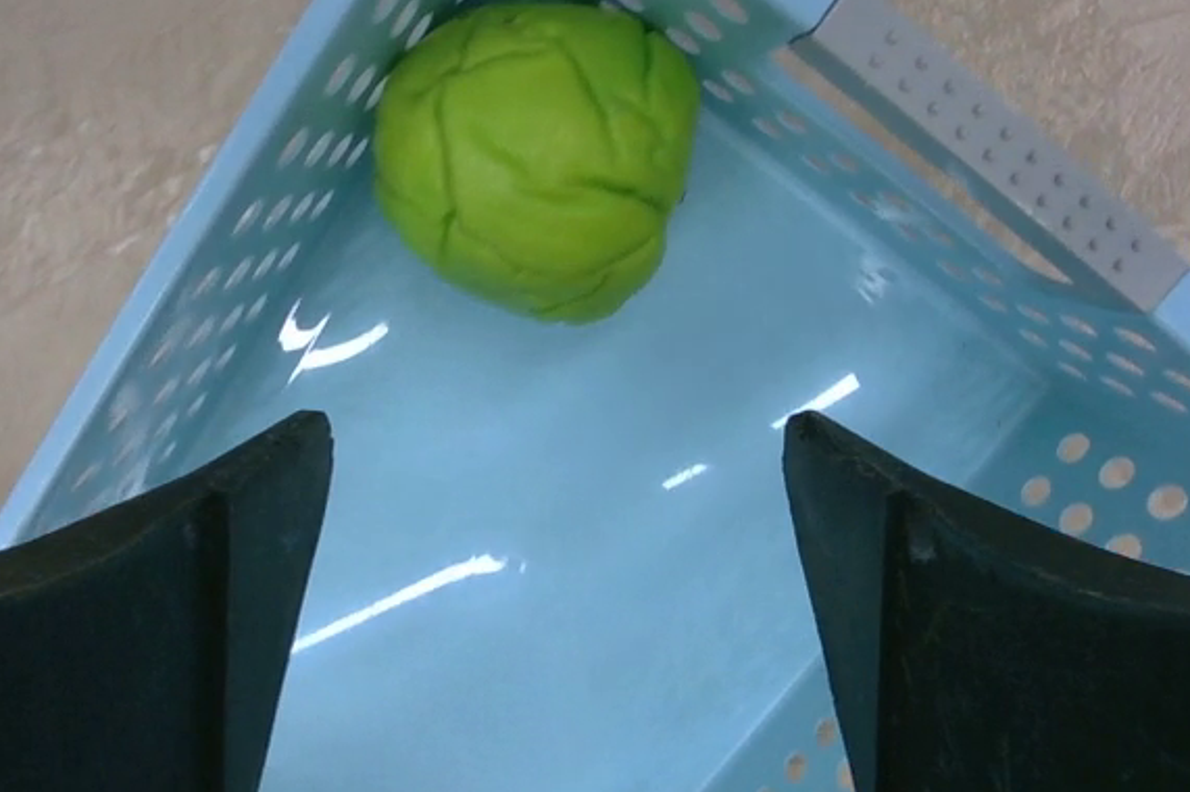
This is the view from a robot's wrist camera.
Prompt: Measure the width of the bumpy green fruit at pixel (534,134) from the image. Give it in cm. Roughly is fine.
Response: 6 centimetres

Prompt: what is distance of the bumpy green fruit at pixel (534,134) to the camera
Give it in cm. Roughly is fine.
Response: 15 centimetres

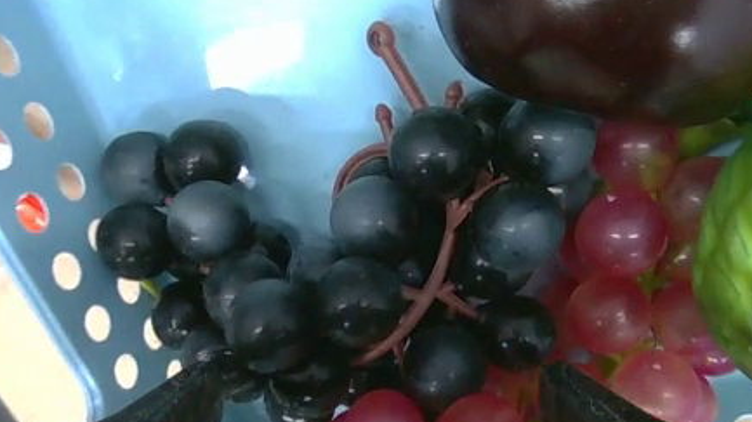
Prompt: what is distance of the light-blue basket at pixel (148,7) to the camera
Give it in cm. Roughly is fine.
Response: 15 centimetres

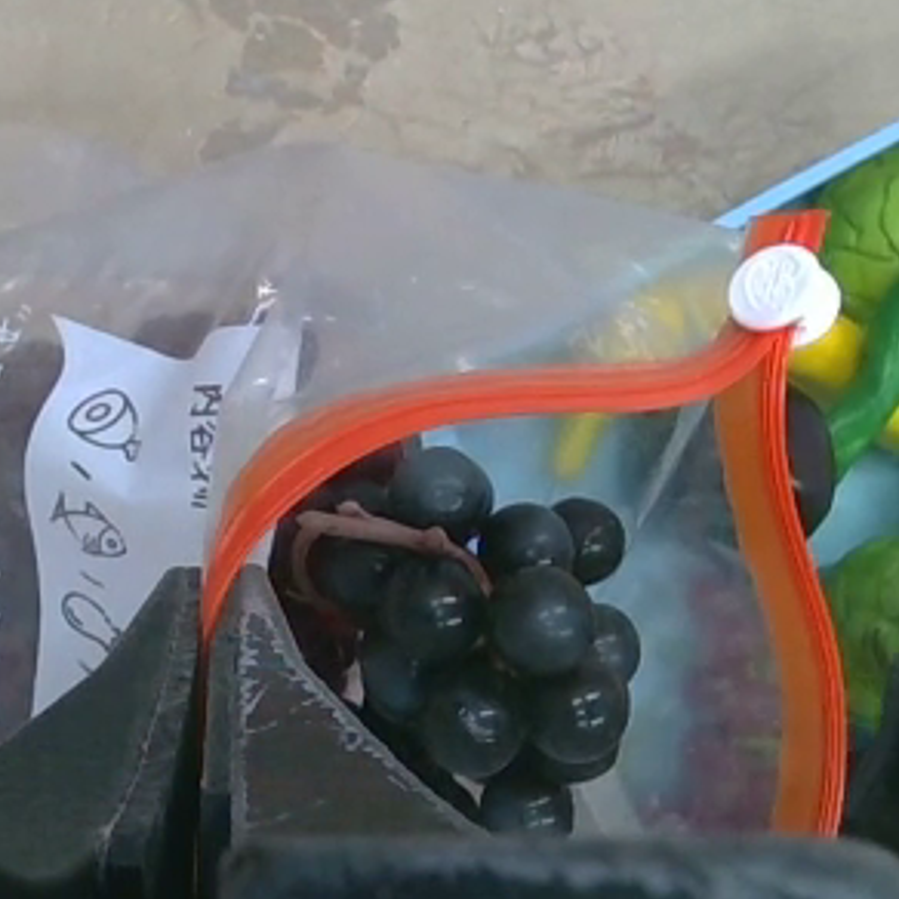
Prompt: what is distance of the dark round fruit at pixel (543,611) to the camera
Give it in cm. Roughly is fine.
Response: 20 centimetres

